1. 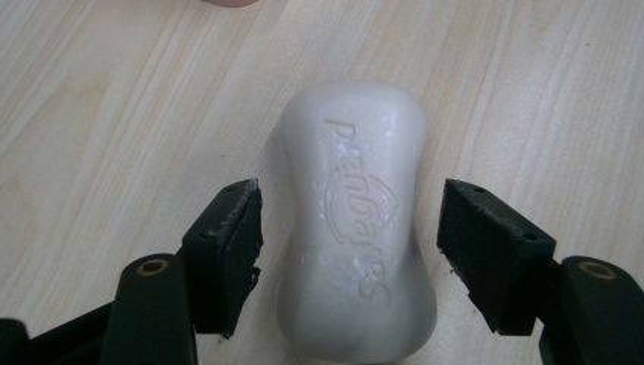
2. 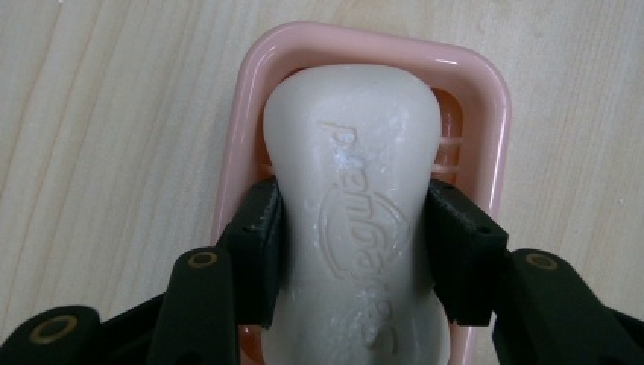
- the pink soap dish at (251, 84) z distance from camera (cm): 10.0
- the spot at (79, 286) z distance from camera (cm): 13.1
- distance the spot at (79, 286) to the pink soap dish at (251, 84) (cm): 10.9
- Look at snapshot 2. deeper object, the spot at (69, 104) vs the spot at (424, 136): spot at (69, 104)
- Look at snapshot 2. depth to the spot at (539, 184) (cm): 13.3
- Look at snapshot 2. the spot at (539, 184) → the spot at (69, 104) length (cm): 19.3
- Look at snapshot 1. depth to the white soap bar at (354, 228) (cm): 9.9
